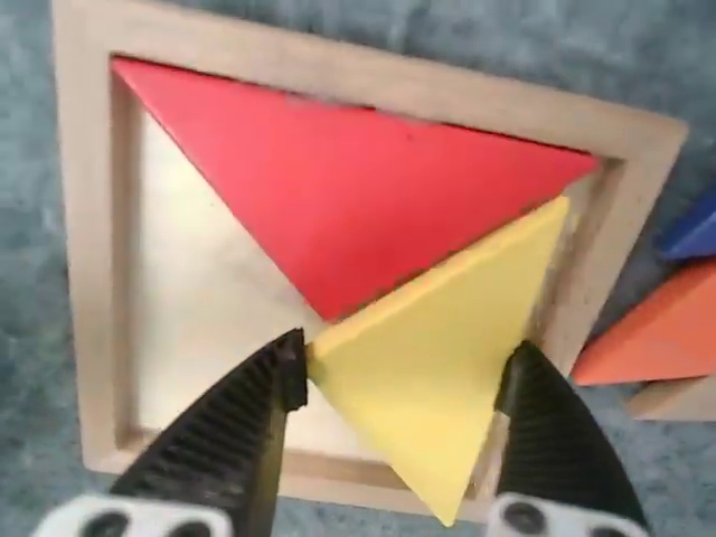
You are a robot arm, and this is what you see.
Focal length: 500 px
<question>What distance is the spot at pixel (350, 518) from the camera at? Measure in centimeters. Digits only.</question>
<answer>16.3</answer>
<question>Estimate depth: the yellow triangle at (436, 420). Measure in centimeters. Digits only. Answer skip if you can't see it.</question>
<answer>12.3</answer>
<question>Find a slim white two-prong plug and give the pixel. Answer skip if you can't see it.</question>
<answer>skip</answer>
